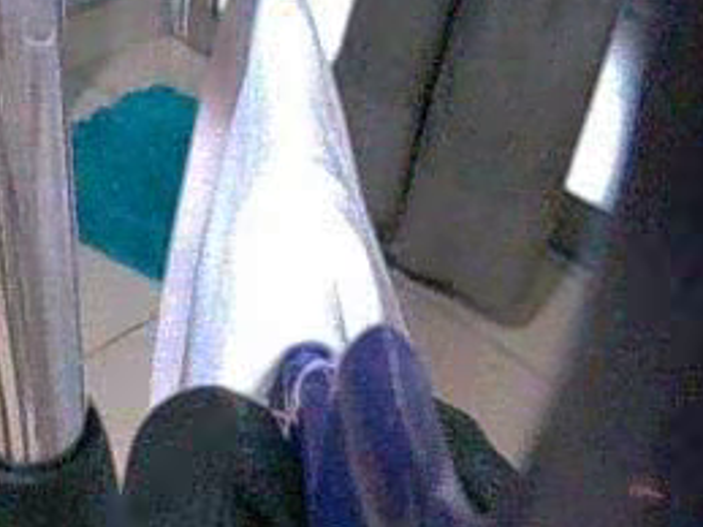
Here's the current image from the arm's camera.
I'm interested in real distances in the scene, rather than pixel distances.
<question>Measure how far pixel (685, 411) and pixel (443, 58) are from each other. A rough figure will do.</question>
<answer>109 centimeters</answer>
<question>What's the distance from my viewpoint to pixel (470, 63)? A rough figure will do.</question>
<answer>110 centimeters</answer>
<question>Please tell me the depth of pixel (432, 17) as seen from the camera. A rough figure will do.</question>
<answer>109 centimeters</answer>
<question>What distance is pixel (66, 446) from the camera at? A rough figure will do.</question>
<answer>20 centimeters</answer>
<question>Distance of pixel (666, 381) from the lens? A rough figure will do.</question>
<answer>6 centimeters</answer>
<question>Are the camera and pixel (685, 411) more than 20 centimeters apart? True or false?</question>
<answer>false</answer>
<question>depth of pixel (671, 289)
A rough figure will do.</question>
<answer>6 centimeters</answer>
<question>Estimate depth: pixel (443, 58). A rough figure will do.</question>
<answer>113 centimeters</answer>
